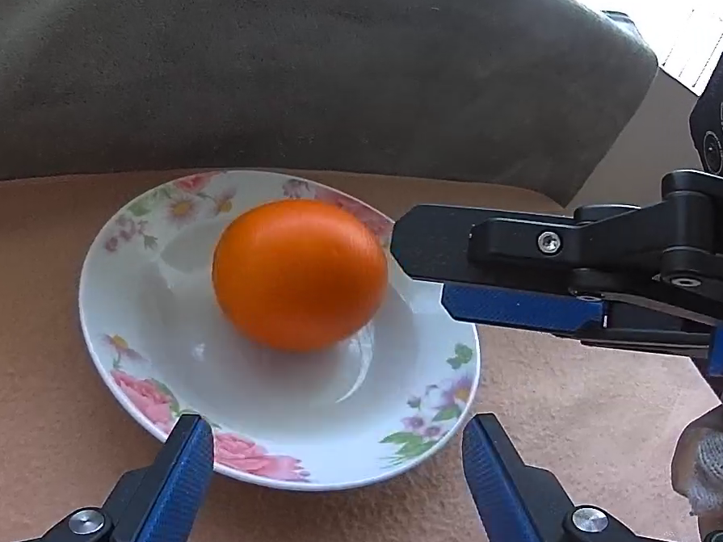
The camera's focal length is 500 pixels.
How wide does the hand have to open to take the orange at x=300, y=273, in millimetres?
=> 69 millimetres
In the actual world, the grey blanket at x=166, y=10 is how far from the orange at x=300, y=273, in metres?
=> 0.137 metres
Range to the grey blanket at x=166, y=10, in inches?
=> 7.5 inches
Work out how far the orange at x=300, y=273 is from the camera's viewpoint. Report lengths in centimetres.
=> 18.1 centimetres
